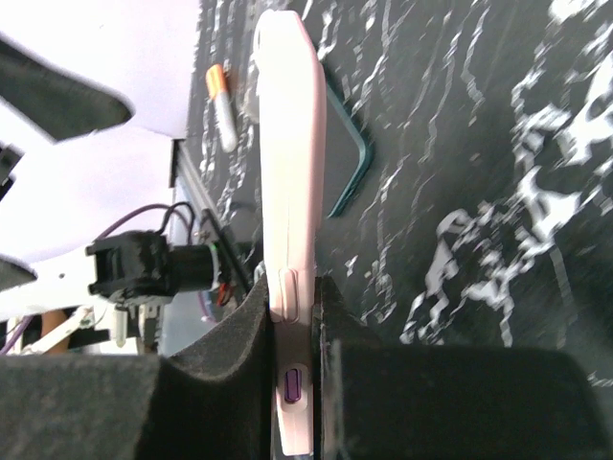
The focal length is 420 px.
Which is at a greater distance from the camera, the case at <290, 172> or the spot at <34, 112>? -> The spot at <34, 112>.
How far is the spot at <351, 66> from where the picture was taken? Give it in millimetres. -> About 289mm from the camera.
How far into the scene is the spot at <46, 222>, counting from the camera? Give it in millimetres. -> Maybe 733mm.
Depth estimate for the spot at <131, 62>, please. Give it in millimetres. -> The depth is 651mm.
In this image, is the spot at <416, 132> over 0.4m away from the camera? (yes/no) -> no
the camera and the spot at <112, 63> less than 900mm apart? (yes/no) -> yes
